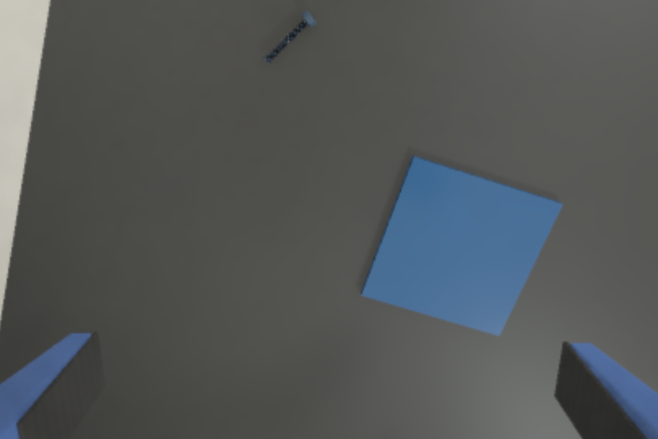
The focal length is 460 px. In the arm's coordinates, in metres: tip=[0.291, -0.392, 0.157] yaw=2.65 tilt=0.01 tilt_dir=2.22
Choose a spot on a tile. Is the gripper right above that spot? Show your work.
Tile: at (458, 246)
Spot straight below the gripper: (327, 238)
Offset right in the picture ~ 0.052 m
Offset up in the picture ~ -0.002 m
Picture right, in the arm's axes = (cos(yaw), sin(yaw)) = (cos(2.65), sin(2.65)) = (-0.882, 0.472)
Picture up, in the arm's axes = (-sin(yaw), cos(yaw)) = (-0.472, -0.882)
Move = offset right * picture right + offset up * picture up = 0.052 * (-0.882, 0.472) + (-0.002) * (-0.472, -0.882) = (-0.045, 0.026) m
Goal = tip + move = (0.291, -0.392) + (-0.045, 0.026) = (0.246, -0.366) m
Length of the move = sqrt((-0.045)**2 + 0.026**2) = 0.052 m
Lined up (within 0.02 m)? 0.052 >= 0.02, so no
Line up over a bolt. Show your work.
Bolt: at (291, 34)
Spot straight below the gripper: (327, 238)
Offset right in the picture ~ -0.013 m
Offset up in the picture ~ 0.078 m
Picture right, in the arm's axes = (cos(yaw), sin(yaw)) = (cos(2.65), sin(2.65)) = (-0.882, 0.472)
Picture up, in the arm's axes = (-sin(yaw), cos(yaw)) = (-0.472, -0.882)
Move = offset right * picture right + offset up * picture up = -0.013 * (-0.882, 0.472) + 0.078 * (-0.472, -0.882) = (-0.025, -0.075) m
Goal = tip + move = (0.291, -0.392) + (-0.025, -0.075) = (0.266, -0.467) m
Length of the move = sqrt((-0.025)**2 + (-0.075)**2) = 0.079 m
Already lined up (within 0.02 m)? 0.079 >= 0.02, so no
